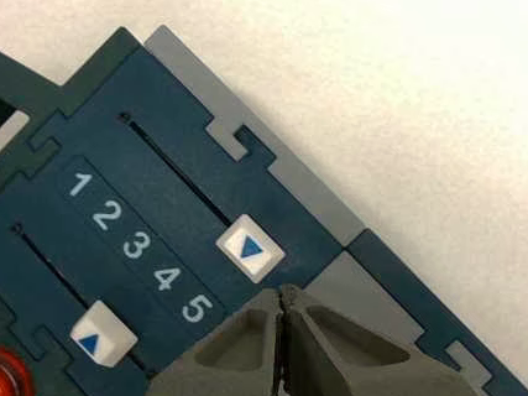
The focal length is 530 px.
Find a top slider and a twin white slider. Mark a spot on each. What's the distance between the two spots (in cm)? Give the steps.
Top slider: at (249, 246), depth ≈ 16.9 cm
Twin white slider: at (102, 337), depth ≈ 16.7 cm
Offset across the image ≈ 5.5 cm
Depth offset = 16.9 - 16.7 = 0.2 cm
Straight-line distance = √(offset across the image² + depth offset²) = √(5.5² + 0.2²) = 5.5 cm
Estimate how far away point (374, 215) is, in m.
0.26
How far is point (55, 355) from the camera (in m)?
0.18
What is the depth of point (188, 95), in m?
0.18
